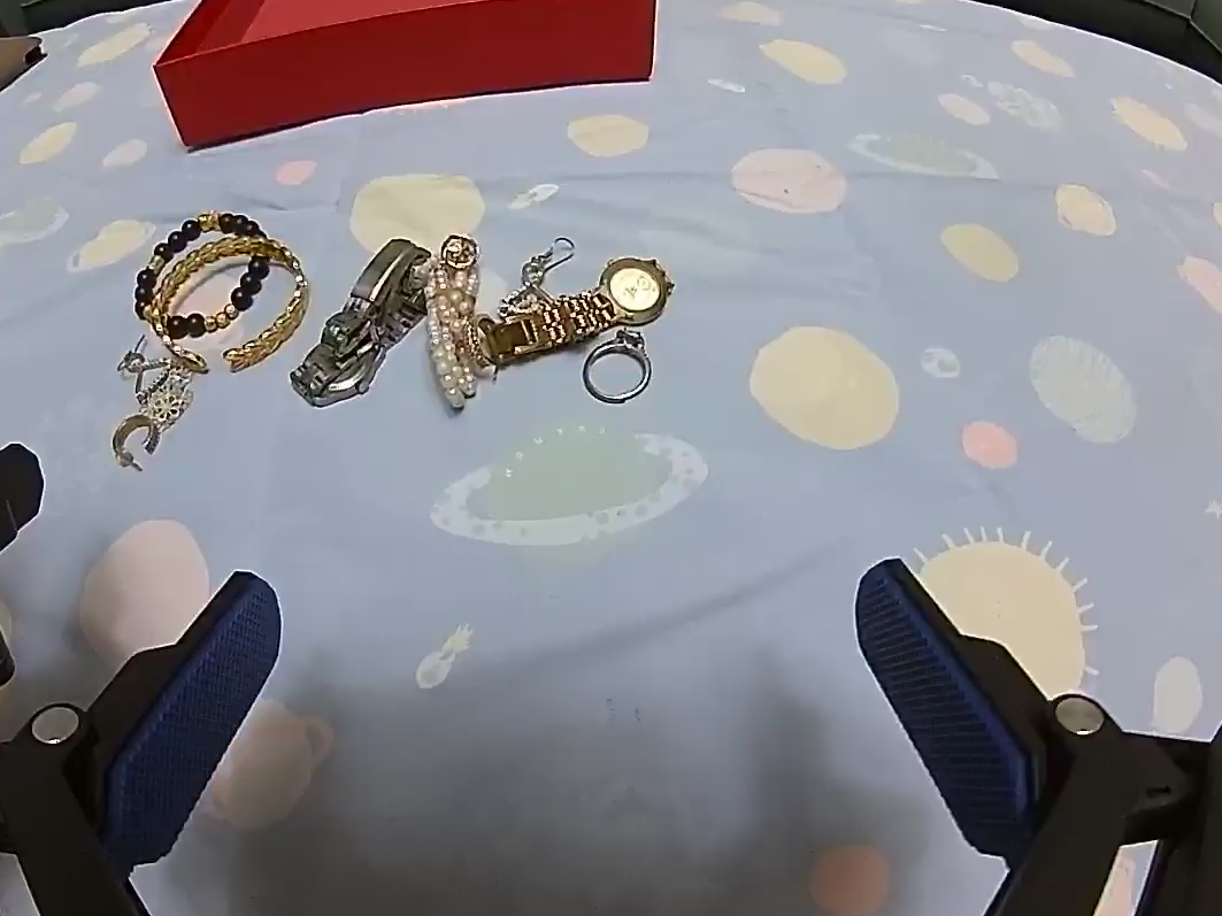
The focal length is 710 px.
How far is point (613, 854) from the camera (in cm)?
12.9
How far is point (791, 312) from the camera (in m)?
0.226
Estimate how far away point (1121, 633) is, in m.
0.145
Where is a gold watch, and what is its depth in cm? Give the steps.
Location: (633, 289)
Edges: (477, 335), (670, 280)
Apparent size = sqrt((670 - 477)^2 + (335 - 280)^2) = 201 px
Actual size: about 6.6 cm
Distance = focal length * actual size / apparent size = 710 * 6.6 / 201 = 23.3 cm
